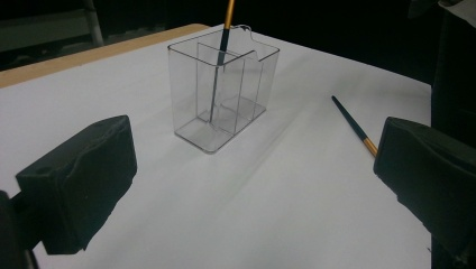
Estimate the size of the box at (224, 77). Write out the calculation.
Actual size ≈ 12.9 cm
Endpoints: (221, 29), (229, 140)
Apparent size = √((229 - 221)² + (140 - 29)²) = 111 px
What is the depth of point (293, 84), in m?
0.424
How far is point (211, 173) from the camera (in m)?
0.243
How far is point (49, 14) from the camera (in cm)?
160.6
